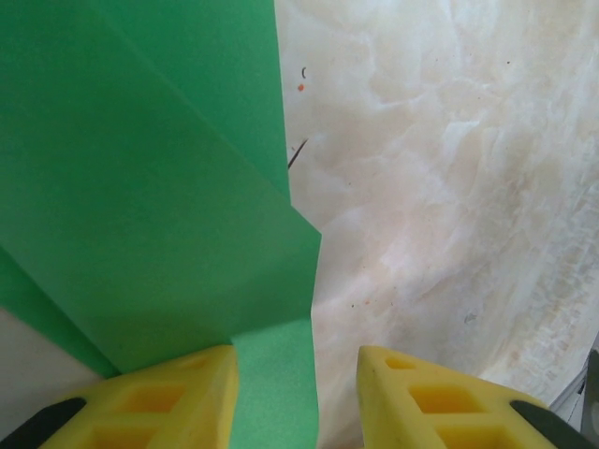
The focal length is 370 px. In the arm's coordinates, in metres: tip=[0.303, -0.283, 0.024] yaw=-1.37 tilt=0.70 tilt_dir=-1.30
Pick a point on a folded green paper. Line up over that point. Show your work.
Folded green paper: at (140, 187)
Where the gripper would land: (278, 345)
Error right in the picture: about -0.029 m
Error up in the picture: about 0.050 m
Picture right, in the arm's axes = (cos(yaw), sin(yaw)) = (cos(-1.37), sin(-1.37)) = (0.199, -0.980)
Picture up, in the arm's axes = (-sin(yaw), cos(yaw)) = (0.980, 0.199)
Move = error right * picture right + error up * picture up = -0.029 * (0.199, -0.980) + 0.050 * (0.980, 0.199) = (0.043, 0.038) m
Goal = tip + move = (0.303, -0.283) + (0.043, 0.038) = (0.346, -0.245) m
Length of the move = sqrt(0.043^2 + 0.038^2) = 0.057 m
Lined up already (within 0.02 m)? 0.057 >= 0.02, so no
